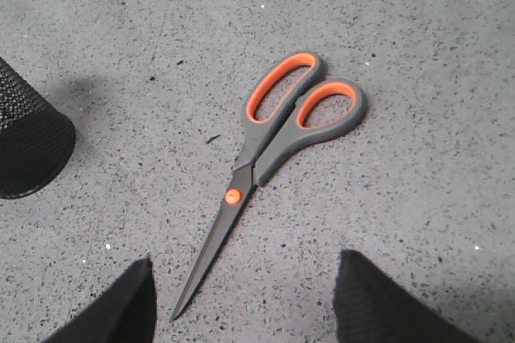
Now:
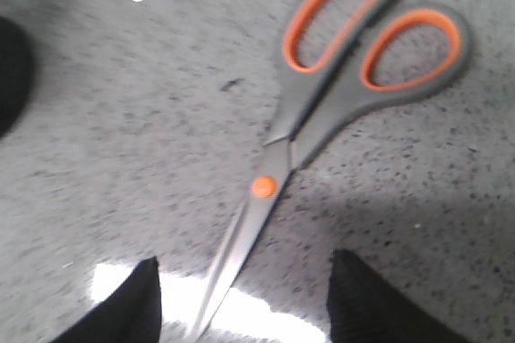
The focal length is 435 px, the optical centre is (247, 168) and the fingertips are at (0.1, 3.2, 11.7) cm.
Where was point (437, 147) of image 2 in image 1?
[351, 165]
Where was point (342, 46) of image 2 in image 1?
[285, 106]
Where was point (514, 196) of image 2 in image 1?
[407, 191]
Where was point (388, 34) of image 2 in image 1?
[313, 97]
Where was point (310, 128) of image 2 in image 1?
[265, 157]
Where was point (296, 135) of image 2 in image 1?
[256, 163]
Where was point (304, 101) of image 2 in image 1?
[260, 140]
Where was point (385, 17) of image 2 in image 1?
[311, 89]
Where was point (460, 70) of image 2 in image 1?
[362, 118]
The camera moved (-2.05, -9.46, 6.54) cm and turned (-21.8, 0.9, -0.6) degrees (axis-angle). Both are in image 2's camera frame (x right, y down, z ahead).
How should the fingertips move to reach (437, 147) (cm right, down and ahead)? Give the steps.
In image 1: (351, 165)
Lens distortion: small
With the camera's turn undone = (351, 165) rotated by (21.8, -0.9, 0.6) degrees = (353, -8)
Shift in y = -8 - 147 = -155 px
Pixels from centre = -8 - 168 = -176 px
Depth = (focal length * move down - pixels from centre * move ahead) / shift = (435 * (-9.46) - (-176) * 6.54) / (-155) = (-4115.1 - (-1151.04)) / (-155) = -2964.06 / (-155) = 19.1 cm
Right of the camera = (x - centre x) * depth / focal length = (437 - 247) * 19.1 / 435 = 8.3 cm
Down from the camera = (y - centre y) * depth / focal length = (147 - 168) * 19.1 / 435 = -0.9 cm
From the fingertips = (right, down, depth) - fingertips = (8.3, -0.9, 19.1) - (0.1, 3.2, 11.7) = (8.2, -4.1, 7.4) cm
Would the fingertips close on that exact spot? no
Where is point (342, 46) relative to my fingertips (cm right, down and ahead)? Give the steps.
In image 1: (285, 106)
Lens distortion: small
With the camera's turn undone = (285, 106) rotated by (21.8, -0.9, 0.6) degrees = (285, -82)
Shift in y = -82 - 46 = -128 px
Pixels from centre = -82 - 168 = -250 px
Depth = (focal length * move down - pixels from centre * move ahead) / shift = (435 * (-9.46) - (-250) * 6.54) / (-128) = (-4115.1 - (-1635)) / (-128) = -2480.1 / (-128) = 19.4 cm
Right of the camera = (x - centre x) * depth / focal length = (342 - 247) * 19.4 / 435 = 4.2 cm
Down from the camera = (y - centre y) * depth / focal length = (46 - 168) * 19.4 / 435 = -5.4 cm
From the fingertips = (right, down, depth) - fingertips = (4.2, -5.4, 19.4) - (0.1, 3.2, 11.7) = (4.1, -8.6, 7.7) cm
Would the fingertips close on that exact spot? no
